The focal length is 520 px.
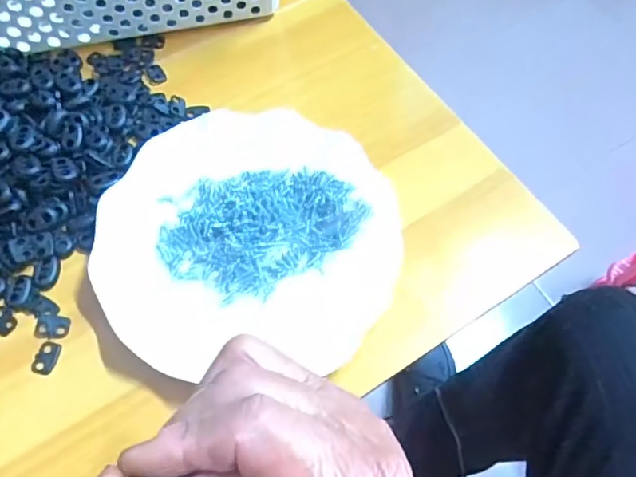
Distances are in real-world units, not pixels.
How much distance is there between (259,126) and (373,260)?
0.126 m

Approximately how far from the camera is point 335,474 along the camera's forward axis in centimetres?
14.4

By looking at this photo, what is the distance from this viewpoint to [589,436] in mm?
373

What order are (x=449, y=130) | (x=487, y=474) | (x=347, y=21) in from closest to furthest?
(x=449, y=130)
(x=347, y=21)
(x=487, y=474)

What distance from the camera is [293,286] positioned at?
1.066ft

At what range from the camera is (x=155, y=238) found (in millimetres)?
334

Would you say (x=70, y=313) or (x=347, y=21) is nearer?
(x=70, y=313)

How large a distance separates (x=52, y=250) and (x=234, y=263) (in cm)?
11.6

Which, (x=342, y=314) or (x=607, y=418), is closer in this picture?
(x=342, y=314)

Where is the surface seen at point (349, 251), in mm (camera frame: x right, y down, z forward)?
(20, 8, 330)

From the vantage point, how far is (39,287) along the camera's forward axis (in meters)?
0.325

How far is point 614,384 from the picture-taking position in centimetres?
37.4

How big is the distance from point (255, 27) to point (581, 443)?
0.406 m

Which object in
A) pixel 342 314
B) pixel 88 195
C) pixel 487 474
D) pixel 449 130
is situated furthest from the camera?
pixel 487 474

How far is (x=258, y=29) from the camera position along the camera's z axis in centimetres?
43.1

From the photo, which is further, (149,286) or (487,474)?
(487,474)

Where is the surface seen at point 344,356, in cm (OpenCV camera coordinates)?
(1.5, 6.6, 29.4)

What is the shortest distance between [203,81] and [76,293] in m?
0.186

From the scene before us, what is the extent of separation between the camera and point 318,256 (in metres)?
0.333

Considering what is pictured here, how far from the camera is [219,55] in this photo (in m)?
0.420

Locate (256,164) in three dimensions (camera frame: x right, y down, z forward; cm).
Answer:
(-4.2, -5.1, 36.0)

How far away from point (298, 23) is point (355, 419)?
1.168 ft

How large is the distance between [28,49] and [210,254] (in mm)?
229
